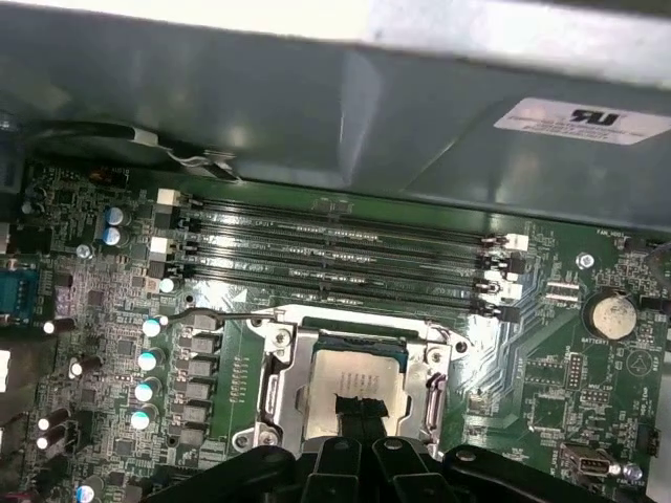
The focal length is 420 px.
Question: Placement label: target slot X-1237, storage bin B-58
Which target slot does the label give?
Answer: The label gives target slot X-1237.

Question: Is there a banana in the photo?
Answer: No, there isn't.

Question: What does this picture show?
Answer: A robot gripper reaches toward a silver processor on a green circuit board inside a metal computer case.

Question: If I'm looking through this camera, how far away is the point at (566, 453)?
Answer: about 19.3 cm

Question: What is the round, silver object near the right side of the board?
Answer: A coin cell battery.

